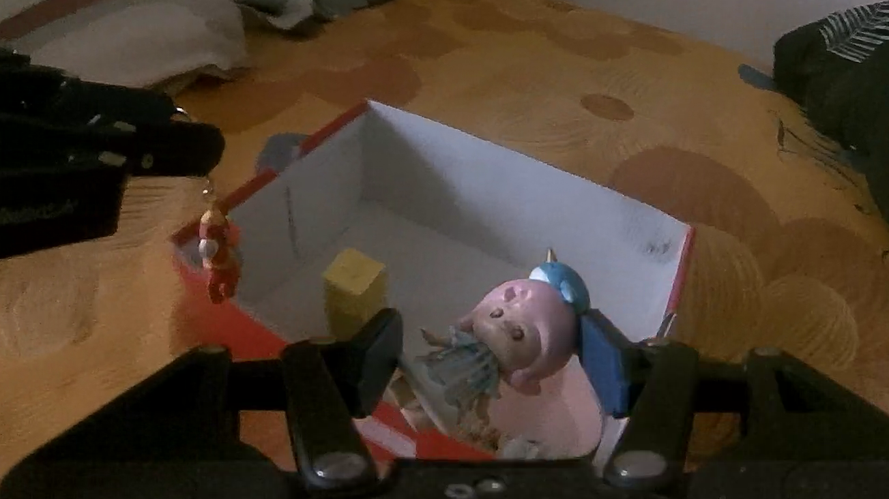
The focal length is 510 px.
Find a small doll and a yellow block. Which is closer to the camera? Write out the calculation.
Small doll: at (514, 336), depth ≈ 13.4 cm
Yellow block: at (355, 292), depth ≈ 30.0 cm
Depths: 13.4 < 30.0
Closer to the camera: small doll
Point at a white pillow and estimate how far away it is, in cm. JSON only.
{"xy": [140, 42], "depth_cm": 52.4}
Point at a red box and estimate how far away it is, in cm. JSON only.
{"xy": [674, 281], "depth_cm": 30.3}
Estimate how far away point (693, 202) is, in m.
0.532
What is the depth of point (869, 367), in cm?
36.3
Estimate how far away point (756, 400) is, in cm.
7.0
